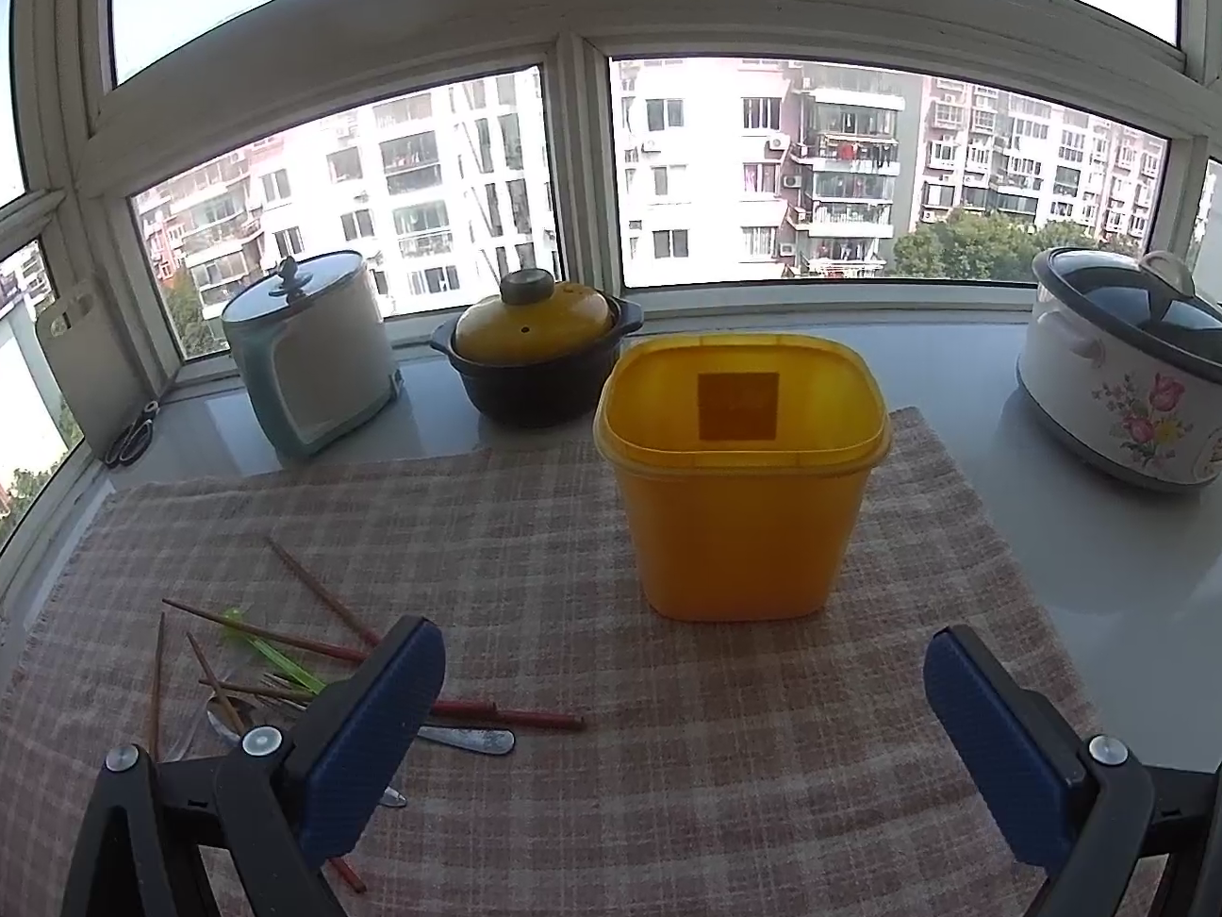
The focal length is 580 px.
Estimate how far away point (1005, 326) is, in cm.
65.6
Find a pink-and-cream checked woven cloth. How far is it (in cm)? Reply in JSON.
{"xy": [760, 833], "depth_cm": 24.1}
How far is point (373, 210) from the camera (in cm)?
57.8
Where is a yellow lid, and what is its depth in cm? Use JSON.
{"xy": [535, 322], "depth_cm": 46.9}
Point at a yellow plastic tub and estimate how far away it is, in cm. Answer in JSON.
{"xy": [713, 505], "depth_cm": 26.7}
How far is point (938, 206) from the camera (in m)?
0.641
